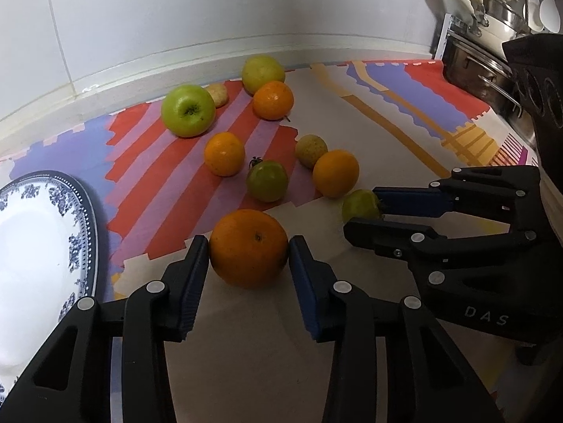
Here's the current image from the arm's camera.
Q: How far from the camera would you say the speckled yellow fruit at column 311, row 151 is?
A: approx. 17.9 cm
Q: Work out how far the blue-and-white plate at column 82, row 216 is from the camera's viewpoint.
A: approx. 14.2 cm
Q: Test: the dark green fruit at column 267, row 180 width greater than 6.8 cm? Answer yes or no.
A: no
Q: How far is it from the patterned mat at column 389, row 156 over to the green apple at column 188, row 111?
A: approx. 18.9 cm
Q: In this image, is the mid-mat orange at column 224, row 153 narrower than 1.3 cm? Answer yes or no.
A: no
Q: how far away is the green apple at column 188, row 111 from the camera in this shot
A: approx. 19.6 cm
